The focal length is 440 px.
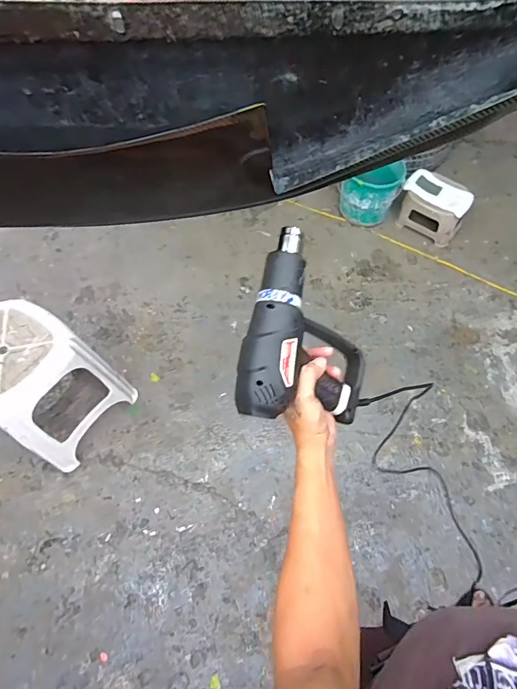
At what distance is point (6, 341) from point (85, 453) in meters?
0.488

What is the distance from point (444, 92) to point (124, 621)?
1537mm

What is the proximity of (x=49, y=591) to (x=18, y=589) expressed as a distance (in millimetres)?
92

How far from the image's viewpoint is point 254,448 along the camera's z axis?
157.9cm

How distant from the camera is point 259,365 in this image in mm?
521

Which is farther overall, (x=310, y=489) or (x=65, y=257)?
(x=65, y=257)

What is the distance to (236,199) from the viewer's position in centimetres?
67.9

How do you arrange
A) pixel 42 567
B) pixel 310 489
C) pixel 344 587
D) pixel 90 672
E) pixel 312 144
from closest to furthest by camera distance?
pixel 344 587
pixel 310 489
pixel 312 144
pixel 90 672
pixel 42 567

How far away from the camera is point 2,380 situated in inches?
49.57

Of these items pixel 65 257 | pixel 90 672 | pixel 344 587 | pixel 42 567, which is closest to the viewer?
pixel 344 587

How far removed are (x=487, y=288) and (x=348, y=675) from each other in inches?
71.30

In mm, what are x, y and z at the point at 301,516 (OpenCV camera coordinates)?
(52, 196, 500)

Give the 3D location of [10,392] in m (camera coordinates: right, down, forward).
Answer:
(-0.661, 0.130, 1.278)

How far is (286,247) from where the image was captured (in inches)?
22.22

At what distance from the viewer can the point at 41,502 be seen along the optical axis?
156.1 centimetres

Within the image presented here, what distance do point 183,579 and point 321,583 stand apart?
1.117 metres

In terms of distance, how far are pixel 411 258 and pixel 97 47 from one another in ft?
5.721

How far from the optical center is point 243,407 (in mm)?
533

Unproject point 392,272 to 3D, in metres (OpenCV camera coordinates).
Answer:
(0.611, -0.323, 1.927)

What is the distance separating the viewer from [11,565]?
1466 mm

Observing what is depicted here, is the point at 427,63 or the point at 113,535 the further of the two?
the point at 113,535

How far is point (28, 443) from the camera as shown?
1.430 meters
